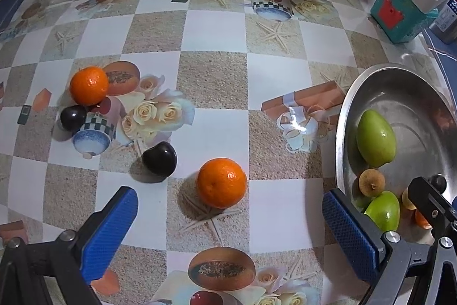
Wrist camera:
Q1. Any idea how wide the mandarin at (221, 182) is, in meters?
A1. 0.036 m

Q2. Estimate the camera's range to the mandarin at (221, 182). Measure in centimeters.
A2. 14.6 cm

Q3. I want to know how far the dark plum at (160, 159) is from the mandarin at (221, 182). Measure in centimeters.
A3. 5.0 cm

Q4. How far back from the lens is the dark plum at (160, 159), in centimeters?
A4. 16.0 cm

